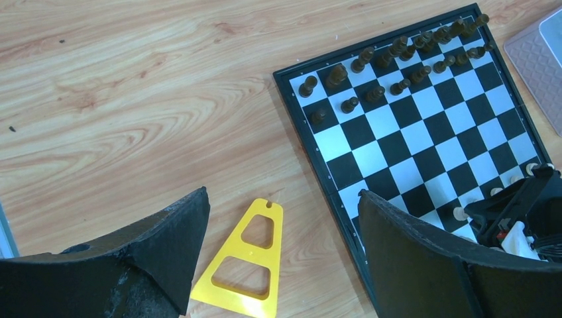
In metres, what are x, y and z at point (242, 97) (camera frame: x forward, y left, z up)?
(0.350, 0.053, 0.078)

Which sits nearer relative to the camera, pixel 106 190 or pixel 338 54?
pixel 106 190

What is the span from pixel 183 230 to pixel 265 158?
0.238 meters

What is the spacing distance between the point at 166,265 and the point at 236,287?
0.253 meters

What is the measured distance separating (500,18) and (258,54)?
37.9 centimetres

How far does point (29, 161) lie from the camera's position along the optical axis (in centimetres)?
30.2

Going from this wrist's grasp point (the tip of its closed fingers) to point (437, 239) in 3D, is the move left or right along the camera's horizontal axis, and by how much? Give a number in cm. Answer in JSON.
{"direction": "right", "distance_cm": 4.7}

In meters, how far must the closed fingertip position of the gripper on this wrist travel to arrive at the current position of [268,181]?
0.195

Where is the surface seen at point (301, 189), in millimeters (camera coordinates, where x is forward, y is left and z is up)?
(349, -19, -34)

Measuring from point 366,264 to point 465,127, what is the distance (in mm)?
222

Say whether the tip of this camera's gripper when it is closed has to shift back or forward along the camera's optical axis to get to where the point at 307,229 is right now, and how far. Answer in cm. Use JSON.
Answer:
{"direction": "forward", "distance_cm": 19.5}

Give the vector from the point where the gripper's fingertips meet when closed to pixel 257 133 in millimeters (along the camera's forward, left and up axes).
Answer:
(199, 33, 52)

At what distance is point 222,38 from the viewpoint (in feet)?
1.160

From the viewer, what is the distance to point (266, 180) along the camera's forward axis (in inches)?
13.51

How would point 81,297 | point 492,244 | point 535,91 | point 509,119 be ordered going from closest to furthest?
1. point 81,297
2. point 492,244
3. point 509,119
4. point 535,91

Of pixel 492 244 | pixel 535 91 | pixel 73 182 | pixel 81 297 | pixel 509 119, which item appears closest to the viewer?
pixel 81 297

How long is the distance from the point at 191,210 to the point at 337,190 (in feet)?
0.779

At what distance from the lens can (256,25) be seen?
0.363 meters

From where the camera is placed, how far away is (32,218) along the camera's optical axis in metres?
0.297

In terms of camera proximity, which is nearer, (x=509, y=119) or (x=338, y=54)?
(x=338, y=54)

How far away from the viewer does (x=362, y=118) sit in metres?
0.351

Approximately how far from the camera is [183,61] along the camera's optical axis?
34.2 centimetres

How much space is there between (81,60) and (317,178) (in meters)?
0.304

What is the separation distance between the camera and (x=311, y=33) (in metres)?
0.375

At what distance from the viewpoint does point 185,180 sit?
0.328 meters

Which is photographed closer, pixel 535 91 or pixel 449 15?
pixel 449 15

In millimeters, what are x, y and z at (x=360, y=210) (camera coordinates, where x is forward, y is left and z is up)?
(144, -38, -25)
